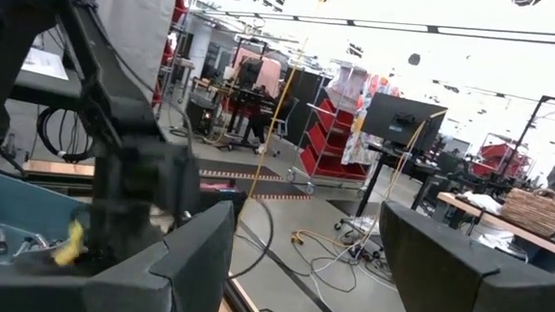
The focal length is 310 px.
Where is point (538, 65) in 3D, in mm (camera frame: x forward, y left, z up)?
(3803, -3194, 1101)

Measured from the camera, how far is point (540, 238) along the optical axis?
1820mm

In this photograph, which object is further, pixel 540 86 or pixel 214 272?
pixel 540 86

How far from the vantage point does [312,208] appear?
12.128 feet

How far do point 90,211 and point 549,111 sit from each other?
4.817m

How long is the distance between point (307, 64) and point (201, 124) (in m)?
1.976

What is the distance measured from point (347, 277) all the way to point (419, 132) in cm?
138.3

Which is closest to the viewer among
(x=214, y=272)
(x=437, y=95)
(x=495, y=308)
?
(x=495, y=308)

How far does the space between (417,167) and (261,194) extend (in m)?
1.681

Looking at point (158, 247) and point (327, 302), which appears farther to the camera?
point (327, 302)

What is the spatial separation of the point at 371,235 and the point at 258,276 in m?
1.507

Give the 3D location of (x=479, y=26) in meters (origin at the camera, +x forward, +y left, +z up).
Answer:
(3.538, -2.297, 1.471)

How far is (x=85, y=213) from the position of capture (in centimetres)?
36.8

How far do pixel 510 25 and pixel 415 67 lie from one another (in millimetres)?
1458

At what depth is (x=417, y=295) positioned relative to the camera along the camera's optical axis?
8.1 cm

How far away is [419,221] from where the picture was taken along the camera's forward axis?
0.279ft

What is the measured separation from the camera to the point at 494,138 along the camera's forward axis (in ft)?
13.673

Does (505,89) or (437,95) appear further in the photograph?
(437,95)

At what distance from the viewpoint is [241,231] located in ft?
8.490

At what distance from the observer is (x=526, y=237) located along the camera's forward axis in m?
1.867

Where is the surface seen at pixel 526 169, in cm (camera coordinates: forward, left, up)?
(381.9, -308.6, -17.4)

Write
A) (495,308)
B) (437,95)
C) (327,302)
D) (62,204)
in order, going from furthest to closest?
(437,95), (327,302), (62,204), (495,308)

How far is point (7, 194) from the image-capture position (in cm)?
48.2
